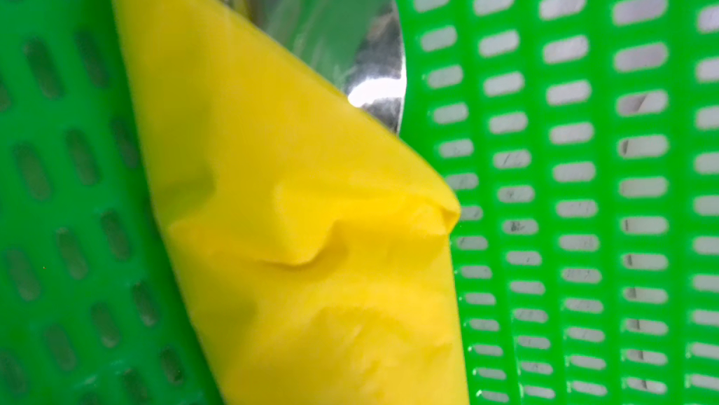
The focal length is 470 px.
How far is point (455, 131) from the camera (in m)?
0.12
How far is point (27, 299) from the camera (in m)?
0.07
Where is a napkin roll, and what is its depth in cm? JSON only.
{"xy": [319, 291], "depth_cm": 7.6}
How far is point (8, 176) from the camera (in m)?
0.07
